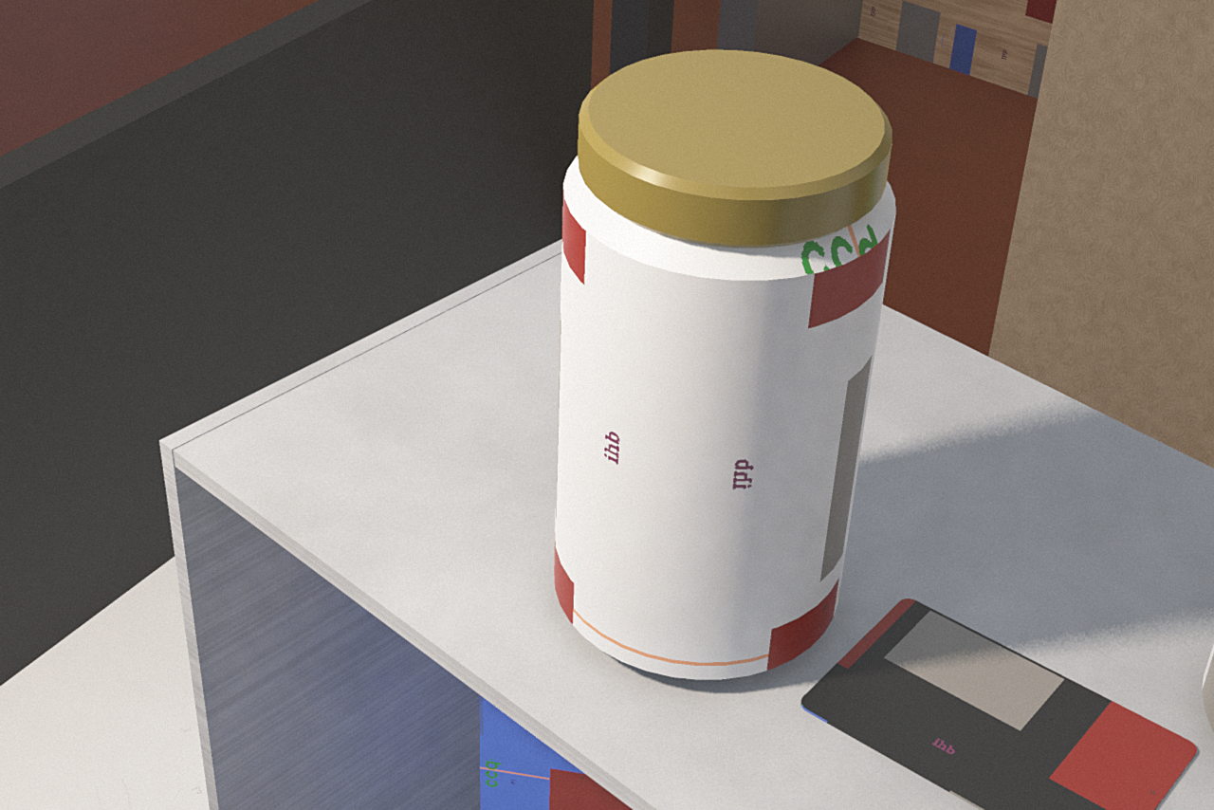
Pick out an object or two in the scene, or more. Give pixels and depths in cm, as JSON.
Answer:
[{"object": "card", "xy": [993, 721], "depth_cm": 46.4}]

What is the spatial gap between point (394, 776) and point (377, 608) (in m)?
0.23

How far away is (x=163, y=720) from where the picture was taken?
32.05 inches

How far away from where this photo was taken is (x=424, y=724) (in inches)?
27.83

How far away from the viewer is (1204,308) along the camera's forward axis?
5.509ft

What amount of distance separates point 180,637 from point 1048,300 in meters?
1.12

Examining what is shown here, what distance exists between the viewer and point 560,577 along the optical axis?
18.92 inches

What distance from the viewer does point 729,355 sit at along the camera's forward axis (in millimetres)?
406

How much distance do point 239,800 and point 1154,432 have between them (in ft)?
4.31

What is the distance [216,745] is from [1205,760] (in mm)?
325

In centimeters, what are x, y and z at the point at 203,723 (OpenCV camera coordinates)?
(-13.5, 10.6, 61.2)

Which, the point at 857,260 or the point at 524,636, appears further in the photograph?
the point at 524,636

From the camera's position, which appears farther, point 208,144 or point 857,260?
point 208,144

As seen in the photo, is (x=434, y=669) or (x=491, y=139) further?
(x=491, y=139)

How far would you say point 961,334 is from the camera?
2698 mm

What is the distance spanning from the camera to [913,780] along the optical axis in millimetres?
448

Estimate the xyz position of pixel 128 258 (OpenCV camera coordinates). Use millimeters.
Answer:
(-208, -64, 798)

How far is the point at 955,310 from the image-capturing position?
2750mm
